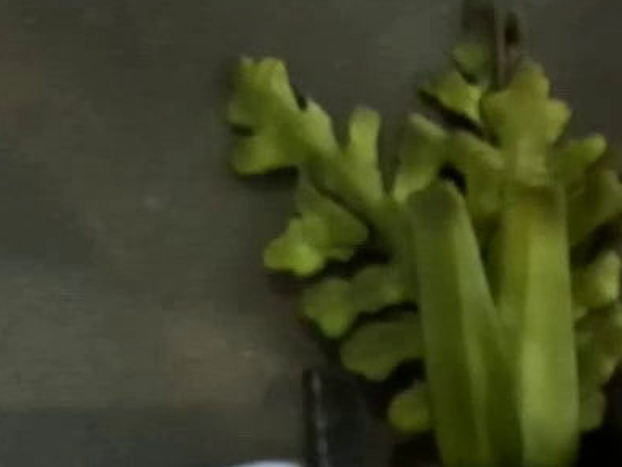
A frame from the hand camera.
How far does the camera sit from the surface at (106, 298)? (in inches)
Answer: 7.4in.
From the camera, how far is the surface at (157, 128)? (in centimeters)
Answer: 19.0cm.
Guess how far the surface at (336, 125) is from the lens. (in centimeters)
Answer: 18.6cm.
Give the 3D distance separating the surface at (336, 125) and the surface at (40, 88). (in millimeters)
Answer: 49mm.
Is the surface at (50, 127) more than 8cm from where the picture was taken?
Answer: Yes.
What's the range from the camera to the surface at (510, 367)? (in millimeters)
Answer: 156mm.
